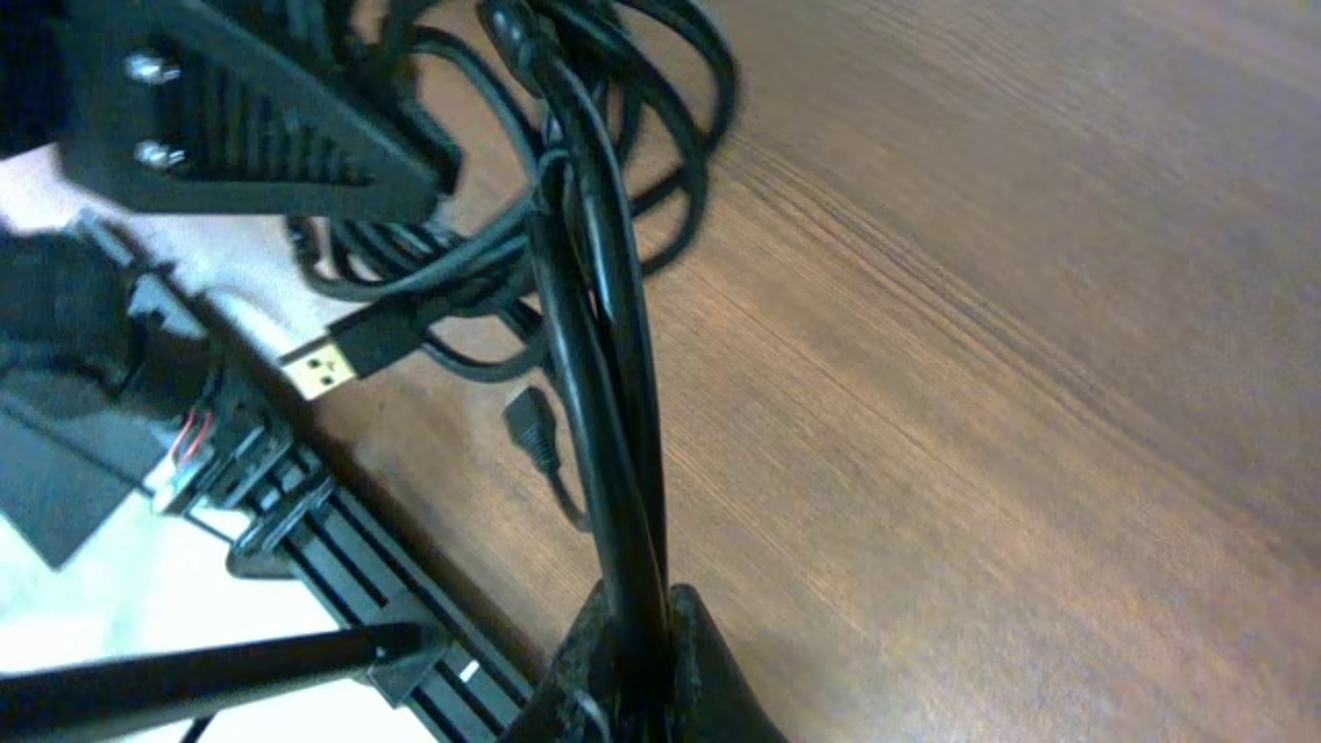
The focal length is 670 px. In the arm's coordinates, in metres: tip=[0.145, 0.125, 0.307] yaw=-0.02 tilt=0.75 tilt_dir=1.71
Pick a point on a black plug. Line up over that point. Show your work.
Black plug: pixel (529, 415)
Spot straight below the gripper: (733, 595)
Offset right in the image: about -0.126 m
Offset up in the image: about 0.108 m
Image right, in the arm's axes = (cos(yaw), sin(yaw)) = (cos(-0.02), sin(-0.02)) = (1.000, -0.020)
Image up, in the arm's axes = (-sin(yaw), cos(yaw)) = (0.020, 1.000)
Move = offset right * image right + offset up * image up = -0.126 * (1.000, -0.020) + 0.108 * (0.020, 1.000) = (-0.124, 0.111) m
Goal = tip + move = (0.145, 0.125) + (-0.124, 0.111) = (0.021, 0.236) m
Length of the move = sqrt((-0.124)^2 + 0.111^2) = 0.166 m
Lined up before the move (within 0.02 m)? 0.166 >= 0.02, so no
